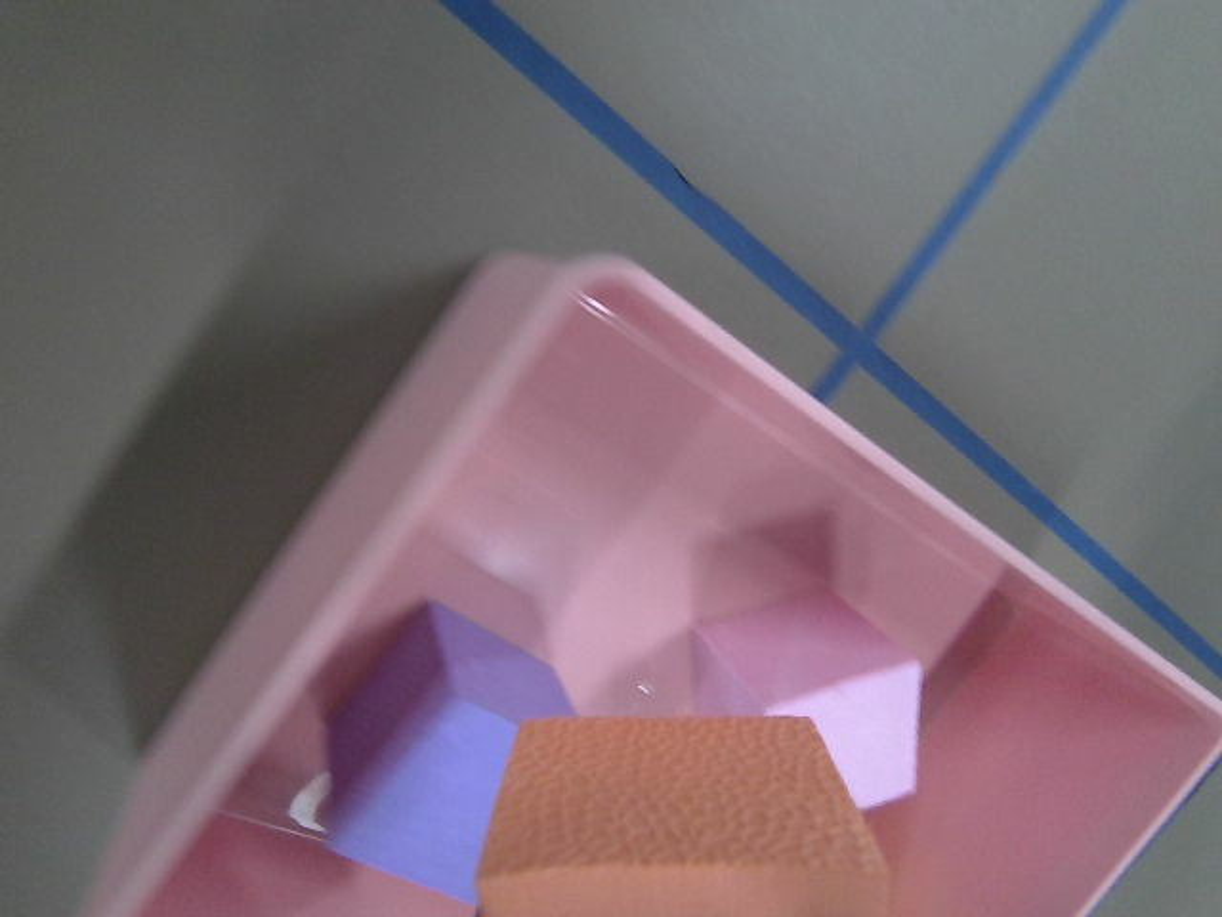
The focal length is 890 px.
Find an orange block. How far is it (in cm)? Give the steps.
Pixel: (684, 816)
Edges: (495, 816), (860, 816)
Size in the image = 860 − 495 = 365 px
Real size ≈ 4.8 cm
Depth = focal length × real size / size in the image = 890 × 4.8 / 365 = 11.7 cm
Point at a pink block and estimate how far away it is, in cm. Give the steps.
Pixel: (804, 658)
Edges: (713, 621), (915, 741)
Size in the image = √((915 − 713)² + (741 − 621)²) = 235 px
Real size ≈ 8.5 cm
Depth = focal length × real size / size in the image = 890 × 8.5 / 235 = 32.2 cm
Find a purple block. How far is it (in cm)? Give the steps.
Pixel: (422, 736)
Edges: (374, 866), (493, 635)
Size in the image = √((493 − 374)² + (866 − 635)²) = 260 px
Real size ≈ 8.2 cm
Depth = focal length × real size / size in the image = 890 × 8.2 / 260 = 28.1 cm
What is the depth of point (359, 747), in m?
0.280
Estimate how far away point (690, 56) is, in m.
0.279
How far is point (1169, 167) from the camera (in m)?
0.355
